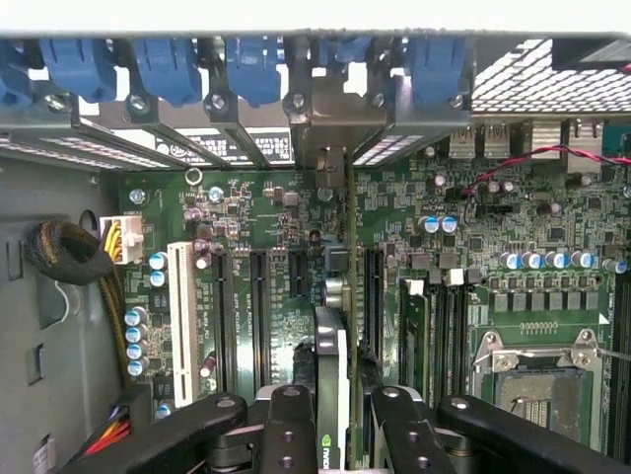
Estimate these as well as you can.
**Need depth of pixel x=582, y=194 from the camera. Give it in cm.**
21.4 cm.

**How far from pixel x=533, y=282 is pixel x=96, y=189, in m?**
0.240 m.

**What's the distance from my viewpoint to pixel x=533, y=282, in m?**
0.215 m.

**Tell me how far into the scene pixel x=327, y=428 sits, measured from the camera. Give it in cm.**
14.2 cm.

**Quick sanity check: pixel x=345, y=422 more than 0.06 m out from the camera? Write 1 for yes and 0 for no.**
1

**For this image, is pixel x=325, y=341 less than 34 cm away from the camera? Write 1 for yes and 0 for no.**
1

